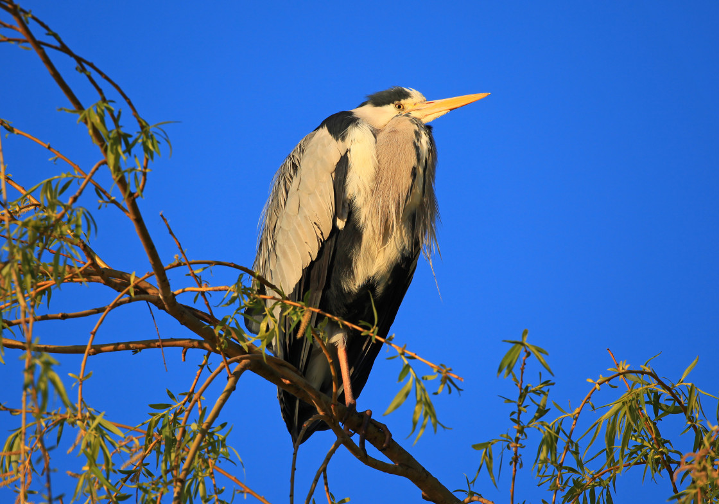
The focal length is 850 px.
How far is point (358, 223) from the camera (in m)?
1.280
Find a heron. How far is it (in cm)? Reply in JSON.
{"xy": [349, 236], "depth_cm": 128.4}
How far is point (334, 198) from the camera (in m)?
1.273
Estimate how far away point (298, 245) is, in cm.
129.3
